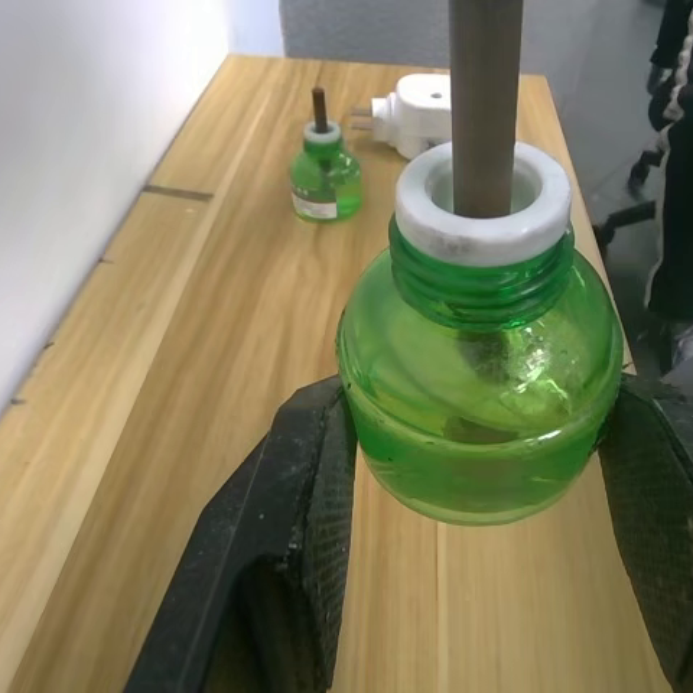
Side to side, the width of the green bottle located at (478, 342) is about 4.1 cm.
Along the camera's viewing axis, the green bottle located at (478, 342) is 7.5 cm out.
